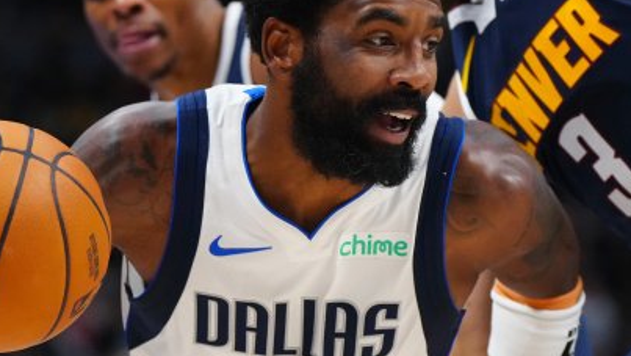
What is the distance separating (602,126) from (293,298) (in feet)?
2.66

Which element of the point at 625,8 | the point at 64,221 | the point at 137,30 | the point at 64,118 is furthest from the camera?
the point at 64,118

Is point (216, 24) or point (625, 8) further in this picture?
point (216, 24)

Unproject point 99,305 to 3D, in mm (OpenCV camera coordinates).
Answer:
(-2059, 1210, 13857)

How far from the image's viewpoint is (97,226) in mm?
2727

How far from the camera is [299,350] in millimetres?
3058

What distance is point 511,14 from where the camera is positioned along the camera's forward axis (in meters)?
3.42

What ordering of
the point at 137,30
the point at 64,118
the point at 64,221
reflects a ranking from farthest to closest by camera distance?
1. the point at 64,118
2. the point at 137,30
3. the point at 64,221

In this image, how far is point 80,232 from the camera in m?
2.68

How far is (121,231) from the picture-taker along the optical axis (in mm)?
2982

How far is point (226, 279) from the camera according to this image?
9.85ft

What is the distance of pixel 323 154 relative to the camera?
295 centimetres

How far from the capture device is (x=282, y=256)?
3.00 metres

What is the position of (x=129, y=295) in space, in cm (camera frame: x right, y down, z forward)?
(-40, 25, 312)

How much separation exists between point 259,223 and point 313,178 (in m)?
0.15

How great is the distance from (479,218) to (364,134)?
1.08 ft

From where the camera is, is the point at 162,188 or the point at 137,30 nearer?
the point at 162,188

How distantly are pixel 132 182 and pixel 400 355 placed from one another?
2.22ft

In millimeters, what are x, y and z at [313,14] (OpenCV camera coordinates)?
(-4, -332, 2998)

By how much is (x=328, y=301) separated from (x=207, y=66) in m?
1.96

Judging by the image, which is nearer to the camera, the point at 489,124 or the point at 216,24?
the point at 489,124

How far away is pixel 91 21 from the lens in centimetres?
493

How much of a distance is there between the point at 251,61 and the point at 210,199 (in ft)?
4.91
